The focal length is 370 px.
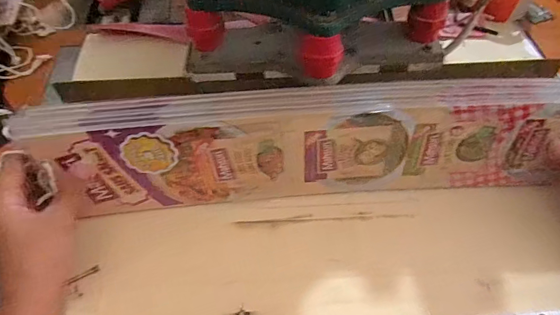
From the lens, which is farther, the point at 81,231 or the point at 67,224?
the point at 81,231

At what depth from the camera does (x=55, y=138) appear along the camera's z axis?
0.35 m

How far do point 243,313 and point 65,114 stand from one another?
0.25m

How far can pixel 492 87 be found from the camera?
13.82 inches

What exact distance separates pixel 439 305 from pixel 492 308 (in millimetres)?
52

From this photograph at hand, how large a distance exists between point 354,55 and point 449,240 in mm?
225

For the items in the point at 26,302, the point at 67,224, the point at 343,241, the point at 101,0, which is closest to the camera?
the point at 26,302

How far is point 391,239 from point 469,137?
13.5 cm

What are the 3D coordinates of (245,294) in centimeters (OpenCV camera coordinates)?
(-3.4, 13.8, 37.8)

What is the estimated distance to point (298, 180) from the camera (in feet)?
1.36

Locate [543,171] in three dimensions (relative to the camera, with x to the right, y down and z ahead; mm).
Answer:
(286, 15, 395)

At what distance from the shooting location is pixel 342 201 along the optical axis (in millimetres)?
426

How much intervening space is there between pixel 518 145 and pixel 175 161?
14.05 inches

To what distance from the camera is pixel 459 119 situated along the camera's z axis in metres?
0.36

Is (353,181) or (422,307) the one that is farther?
(353,181)

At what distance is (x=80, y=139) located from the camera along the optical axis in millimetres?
351

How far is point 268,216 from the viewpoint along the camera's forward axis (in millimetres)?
420

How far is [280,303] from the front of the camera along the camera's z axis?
0.37 meters

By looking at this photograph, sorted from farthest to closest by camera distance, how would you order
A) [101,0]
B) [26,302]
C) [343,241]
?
1. [101,0]
2. [343,241]
3. [26,302]

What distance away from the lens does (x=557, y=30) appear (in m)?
0.62

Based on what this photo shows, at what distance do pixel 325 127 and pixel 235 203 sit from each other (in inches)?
5.81

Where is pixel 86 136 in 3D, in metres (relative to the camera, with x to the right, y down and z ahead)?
(-0.176, -0.020, 0.349)

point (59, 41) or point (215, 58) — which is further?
point (59, 41)
